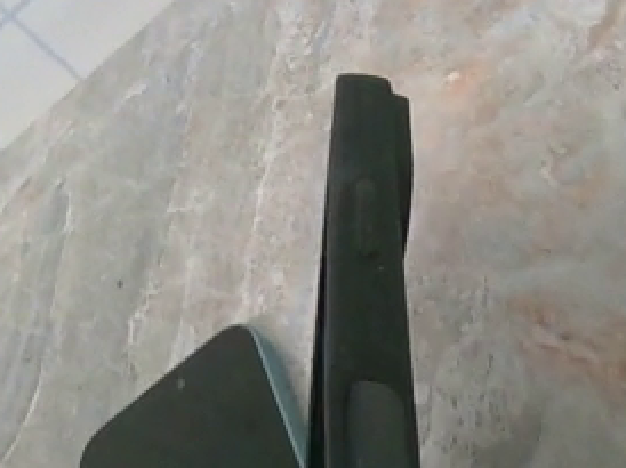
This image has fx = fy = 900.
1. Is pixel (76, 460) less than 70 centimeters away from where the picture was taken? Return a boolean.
true
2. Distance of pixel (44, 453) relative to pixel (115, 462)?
5.4 centimeters
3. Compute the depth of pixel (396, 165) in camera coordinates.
13.2 centimeters
